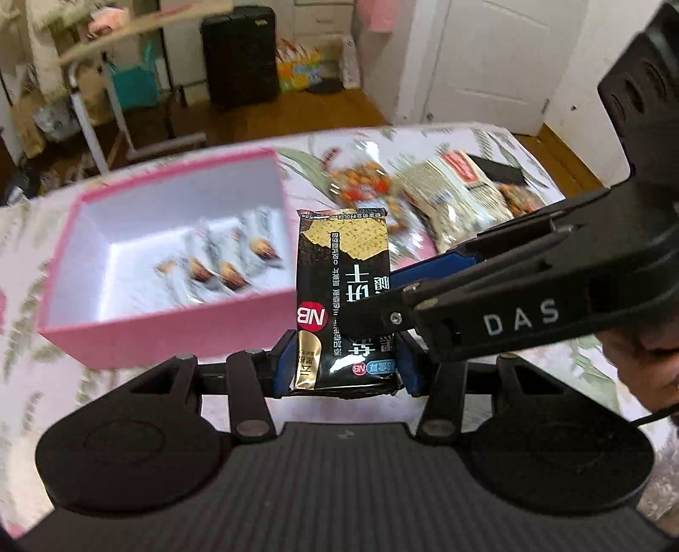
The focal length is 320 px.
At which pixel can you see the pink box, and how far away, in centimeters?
(170, 336), 25.6 centimeters

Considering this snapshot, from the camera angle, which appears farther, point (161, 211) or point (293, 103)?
point (293, 103)

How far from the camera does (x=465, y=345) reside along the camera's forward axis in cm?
7.8

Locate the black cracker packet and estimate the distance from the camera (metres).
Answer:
(344,272), 0.174 metres

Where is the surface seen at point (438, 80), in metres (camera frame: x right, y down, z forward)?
(0.440, -0.842, 1.251)

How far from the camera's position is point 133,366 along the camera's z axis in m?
0.29

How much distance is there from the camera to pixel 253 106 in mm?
1475

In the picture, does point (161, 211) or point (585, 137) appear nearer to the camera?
point (161, 211)

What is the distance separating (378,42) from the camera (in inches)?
51.10

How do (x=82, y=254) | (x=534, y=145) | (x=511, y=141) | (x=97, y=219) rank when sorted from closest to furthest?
(x=82, y=254) → (x=97, y=219) → (x=511, y=141) → (x=534, y=145)

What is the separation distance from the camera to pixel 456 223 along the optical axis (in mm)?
400

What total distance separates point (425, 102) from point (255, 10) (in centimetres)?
92.7

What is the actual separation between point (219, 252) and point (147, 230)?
139 millimetres

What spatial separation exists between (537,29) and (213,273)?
174.5 centimetres

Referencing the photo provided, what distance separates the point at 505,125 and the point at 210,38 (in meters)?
1.62

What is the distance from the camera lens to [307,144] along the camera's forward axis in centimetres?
56.4

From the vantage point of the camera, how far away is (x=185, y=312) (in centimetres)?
23.3

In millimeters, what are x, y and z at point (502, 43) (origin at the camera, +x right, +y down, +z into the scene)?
(756, -1041, 1095)

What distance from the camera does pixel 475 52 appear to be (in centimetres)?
113.4
